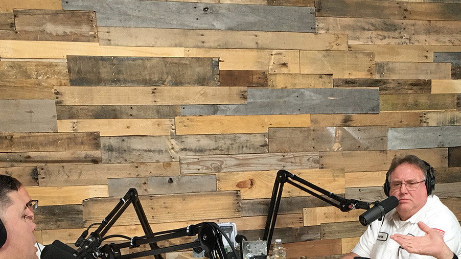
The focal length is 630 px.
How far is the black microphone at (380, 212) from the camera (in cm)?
294.7
